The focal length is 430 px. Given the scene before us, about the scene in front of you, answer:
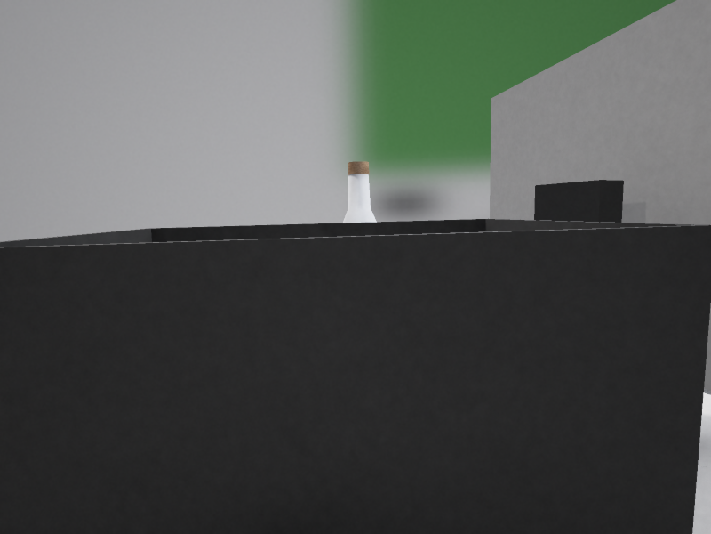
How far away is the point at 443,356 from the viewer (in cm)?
22.5

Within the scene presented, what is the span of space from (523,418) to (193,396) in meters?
0.17

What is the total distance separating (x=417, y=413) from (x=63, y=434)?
0.573 feet

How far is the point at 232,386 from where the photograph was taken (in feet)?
0.70

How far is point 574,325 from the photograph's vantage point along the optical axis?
23.0 cm

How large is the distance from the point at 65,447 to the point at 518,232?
0.25m

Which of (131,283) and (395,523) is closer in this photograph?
(131,283)

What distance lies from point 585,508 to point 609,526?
0.02m

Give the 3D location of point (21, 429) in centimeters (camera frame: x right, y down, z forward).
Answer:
(-16.0, 7.8, 20.6)

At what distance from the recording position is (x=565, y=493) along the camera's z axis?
9.54 inches

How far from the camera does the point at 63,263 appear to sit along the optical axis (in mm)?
199

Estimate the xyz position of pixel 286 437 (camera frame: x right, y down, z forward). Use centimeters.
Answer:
(-3.5, 8.7, 22.1)

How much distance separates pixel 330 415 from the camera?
22.2cm

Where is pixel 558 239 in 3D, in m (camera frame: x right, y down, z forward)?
(0.105, -0.014, 0.223)

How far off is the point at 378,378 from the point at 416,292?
4.9cm

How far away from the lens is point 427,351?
223 millimetres

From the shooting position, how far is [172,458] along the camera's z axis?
8.50 inches

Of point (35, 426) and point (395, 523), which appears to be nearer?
point (35, 426)

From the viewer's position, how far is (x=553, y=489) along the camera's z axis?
0.24 metres

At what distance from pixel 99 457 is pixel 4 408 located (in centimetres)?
4.9
